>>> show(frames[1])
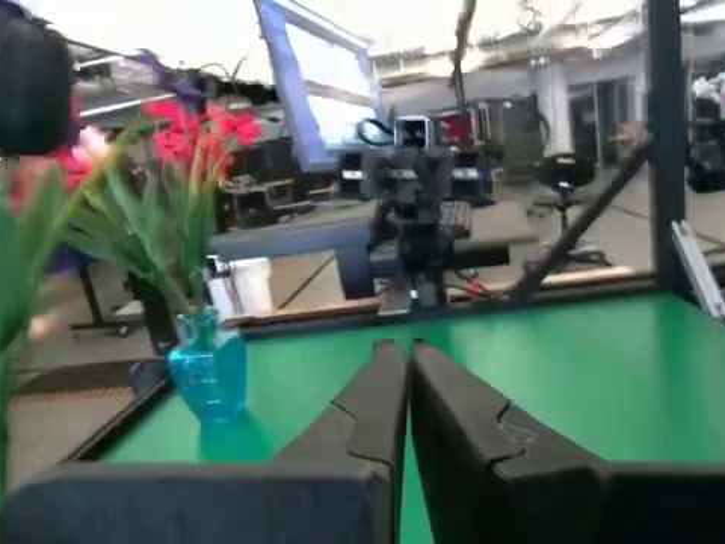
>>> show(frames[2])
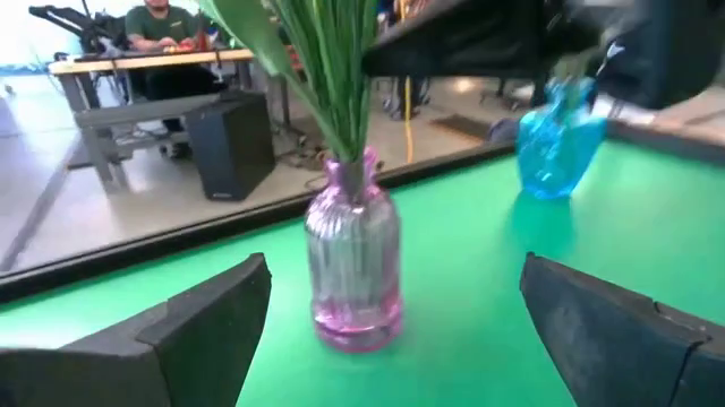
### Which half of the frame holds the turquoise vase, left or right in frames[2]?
Right

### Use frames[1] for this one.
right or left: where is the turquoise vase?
Left

